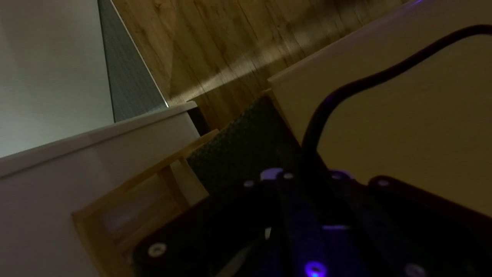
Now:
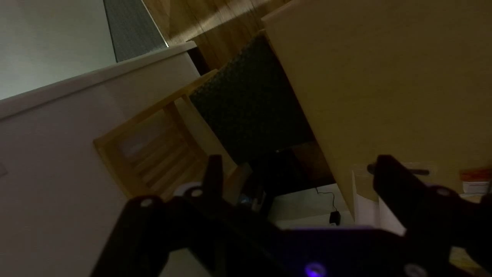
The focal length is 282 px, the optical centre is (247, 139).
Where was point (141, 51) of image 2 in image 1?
[140, 111]
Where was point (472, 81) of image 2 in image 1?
out of view
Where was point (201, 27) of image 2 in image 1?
[202, 88]
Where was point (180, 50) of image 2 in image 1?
[179, 110]
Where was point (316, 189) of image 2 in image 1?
hidden
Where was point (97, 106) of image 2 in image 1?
[82, 172]
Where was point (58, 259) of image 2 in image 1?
out of view
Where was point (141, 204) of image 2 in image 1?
on the gripper
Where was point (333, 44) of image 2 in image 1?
[351, 106]
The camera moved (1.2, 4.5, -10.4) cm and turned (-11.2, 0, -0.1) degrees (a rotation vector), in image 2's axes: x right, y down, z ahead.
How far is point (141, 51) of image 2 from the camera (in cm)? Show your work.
In image 1: (140, 111)
Lens distortion: small
Corrected for the turn = (140, 111) rotated by (11.2, 0, 0.1) degrees = (136, 53)
Shift in x = 136 − 141 = -5 px, too small to triangulate
Estimated depth ≈ 169.0 cm
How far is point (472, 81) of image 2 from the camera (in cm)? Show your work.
In image 1: out of view, so can't triangulate
Estimated depth ≈ 57.2 cm
